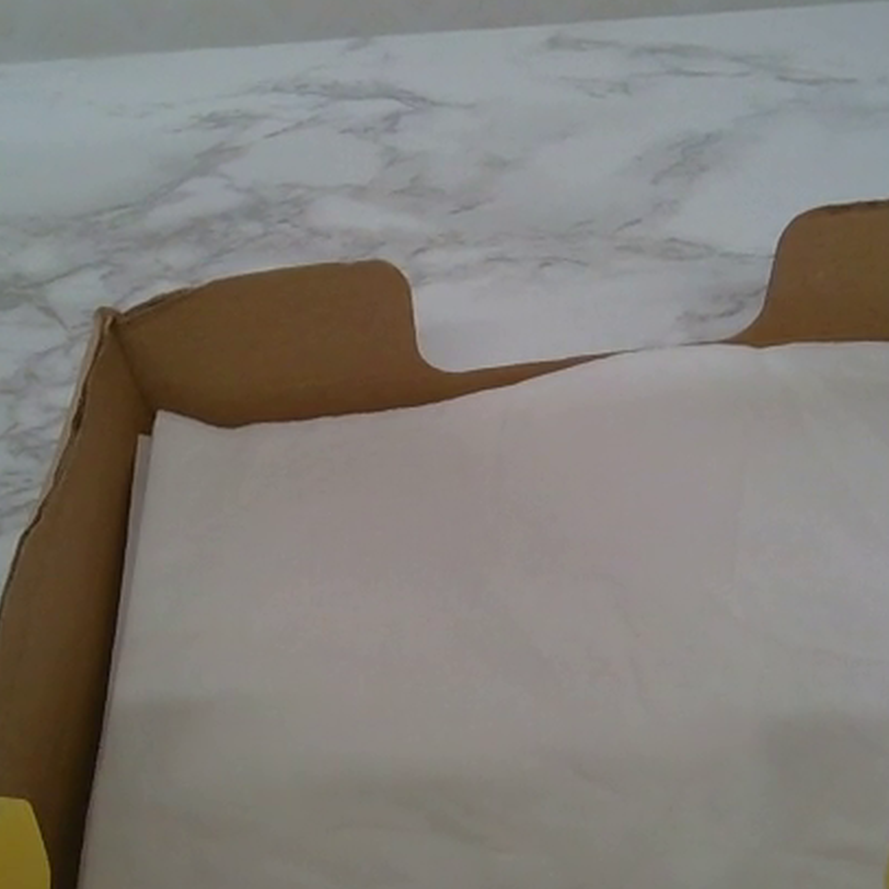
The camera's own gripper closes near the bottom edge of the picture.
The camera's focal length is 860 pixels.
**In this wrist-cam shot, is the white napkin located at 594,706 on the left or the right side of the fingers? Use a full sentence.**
To reach the white napkin located at 594,706, the hand has to go right.

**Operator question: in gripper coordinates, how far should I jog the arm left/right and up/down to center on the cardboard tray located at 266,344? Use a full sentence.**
Aligning the claw with the cardboard tray located at 266,344 in the gripper's frame takes 4.3 centimetres to the left and 2.9 centimetres up.

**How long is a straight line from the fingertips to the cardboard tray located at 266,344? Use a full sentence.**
The gap between the jaw tips and the cardboard tray located at 266,344 is about 12.0 centimetres.

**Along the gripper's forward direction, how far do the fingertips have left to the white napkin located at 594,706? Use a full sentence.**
The along-axis distance from the fingertips to the white napkin located at 594,706 works out to 4.7 centimetres.

